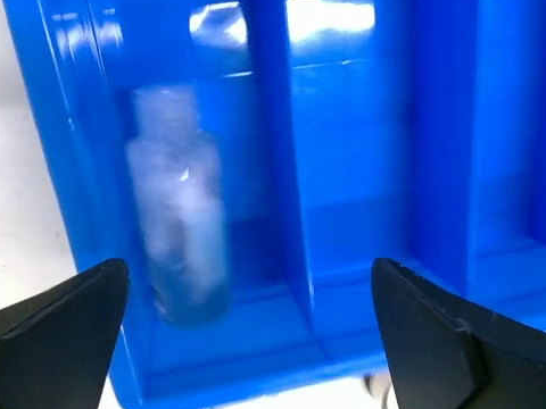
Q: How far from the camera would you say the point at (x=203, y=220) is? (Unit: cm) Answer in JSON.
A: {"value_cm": 20.9}
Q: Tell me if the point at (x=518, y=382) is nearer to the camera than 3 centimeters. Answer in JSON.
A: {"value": false}
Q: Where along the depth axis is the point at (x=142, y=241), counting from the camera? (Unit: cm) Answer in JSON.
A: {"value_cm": 21.0}
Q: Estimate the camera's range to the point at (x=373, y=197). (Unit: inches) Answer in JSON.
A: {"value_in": 10.3}
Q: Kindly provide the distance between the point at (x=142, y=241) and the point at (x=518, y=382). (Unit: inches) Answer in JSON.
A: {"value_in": 6.9}
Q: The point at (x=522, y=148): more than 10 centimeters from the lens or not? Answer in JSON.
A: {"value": true}
